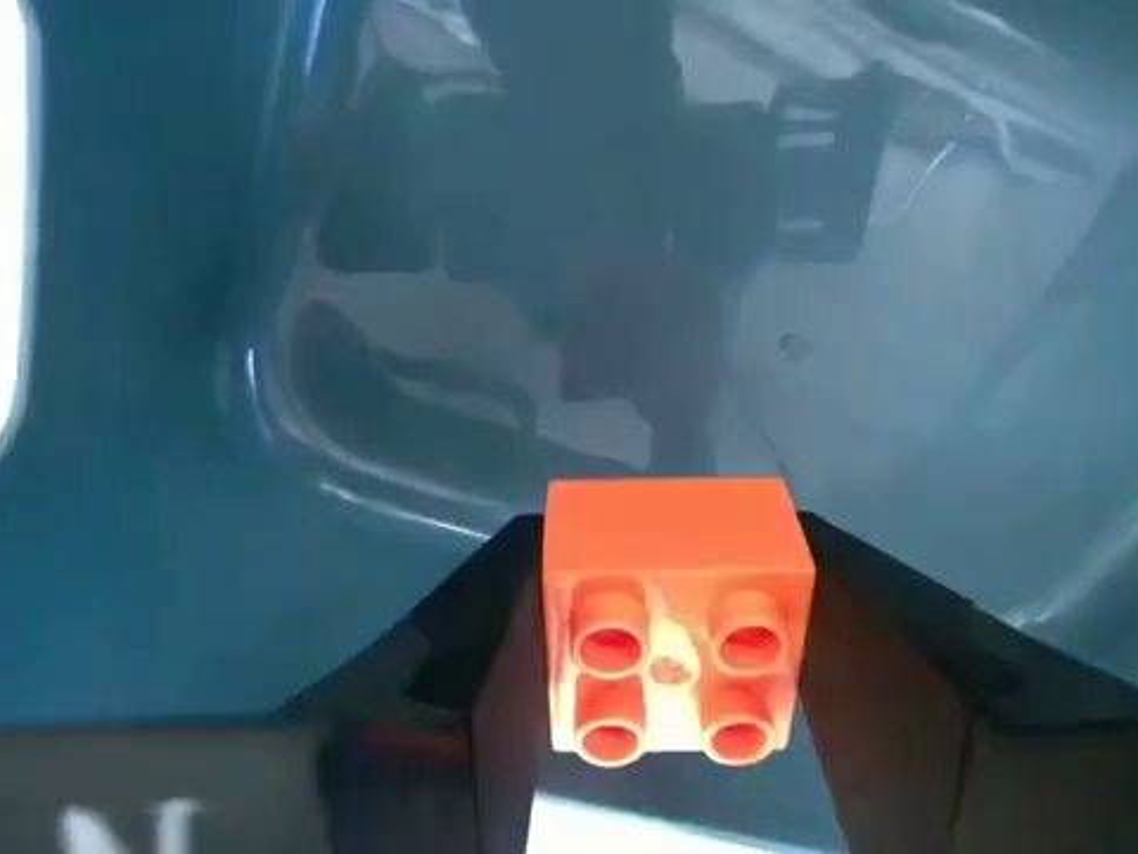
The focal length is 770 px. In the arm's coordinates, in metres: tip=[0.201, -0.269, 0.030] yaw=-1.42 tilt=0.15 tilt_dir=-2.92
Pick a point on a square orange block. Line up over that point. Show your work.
Square orange block: at (674, 620)
Going straight down, the gripper lands at: (654, 556)
Offset right in the image ≈ 0.000 m
Offset up in the image ≈ 0.006 m (measured in the arm's xy plane; from this camera angle, the point appears below the landing spot)
Image right, in the arm's axes = (cos(yaw), sin(yaw)) = (cos(-1.42), sin(-1.42)) = (0.150, -0.989)
Image up, in the arm's axes = (-sin(yaw), cos(yaw)) = (0.989, 0.150)
Move = offset right · image right + offset up · image up = 0.000 · (0.150, -0.989) + 0.006 · (0.989, 0.150) = (0.006, 0.001) m
Goal = tip + move = (0.201, -0.269) + (0.006, 0.001) = (0.207, -0.268) m
Distance to move = √(0.006² + 0.001²) = 0.006 m
Lined up to begin with (within 0.02 m)? 0.006 < 0.02, so yes
